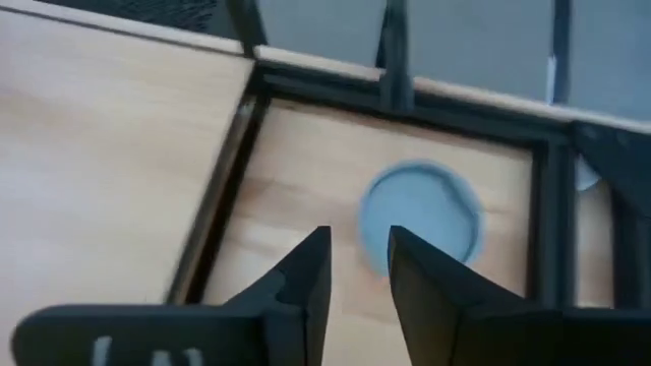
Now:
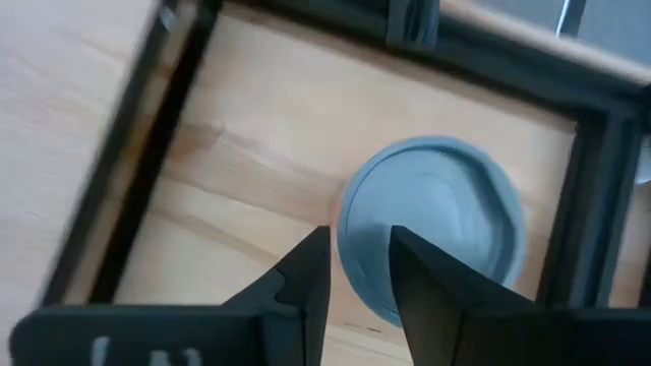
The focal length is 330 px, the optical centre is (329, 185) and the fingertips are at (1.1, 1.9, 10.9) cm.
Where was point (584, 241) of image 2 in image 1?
[547, 236]
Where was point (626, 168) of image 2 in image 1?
[566, 180]
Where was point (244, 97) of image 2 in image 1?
[287, 157]
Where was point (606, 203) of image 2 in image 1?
[558, 207]
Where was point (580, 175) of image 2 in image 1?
[538, 189]
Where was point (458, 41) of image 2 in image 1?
[430, 105]
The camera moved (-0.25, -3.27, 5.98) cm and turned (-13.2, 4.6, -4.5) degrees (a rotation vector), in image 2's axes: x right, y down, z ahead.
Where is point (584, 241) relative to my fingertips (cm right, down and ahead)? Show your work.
Match in image 1: (547, 236)
Lens distortion: small
With the camera's turn undone = (547, 236) rotated by (13.2, -4.6, 4.5) degrees = (507, 174)
Parallax in x = 507 - 584 = -77 px
Pixels from centre = 507 - 329 = 178 px
Depth = (focal length × move right - pixels from centre × move ahead) / parallax = (330 × (-0.25) - 178 × 5.98) / (-77) = (-82.5 - 1064.44) / (-77) = -1146.94 / (-77) = 14.9 cm
Right of the camera ≈ 11.7 cm
Down from the camera ≈ 2.6 cm
Offset = (right, down, depth) - fingertips = (11.7, 2.6, 14.9) - (1.1, 1.9, 10.9) = (10.6, 0.7, 4.0) cm
If I closed now, would that point be between the fingertips? no
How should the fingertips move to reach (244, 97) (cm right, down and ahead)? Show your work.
Match in image 1: (287, 157)
Lens distortion: small
With the camera's turn undone = (287, 157) rotated by (13.2, -4.6, 4.5) degrees = (262, 72)
Parallax in y = 72 - 97 = -25 px
Pixels from centre = 72 - 185 = -113 px
Depth = (focal length × move down - pixels from centre × move ahead) / parallax = (330 × (-3.27) - (-113) × 5.98) / (-25) = (-1079.1 - (-675.74)) / (-25) = -403.36 / (-25) = 16.1 cm
Right of the camera = (x - centre x) × depth / focal length = (244 - 329) × 16.1 / 330 = -4.1 cm
Down from the camera = (y - centre y) × depth / focal length = (97 - 185) × 16.1 / 330 = -4.3 cm
Offset = (right, down, depth) - fingertips = (-4.1, -4.3, 16.1) - (1.1, 1.9, 10.9) = (-5.2, -6.2, 5.2) cm
If I closed now, would that point be between the fingertips? no
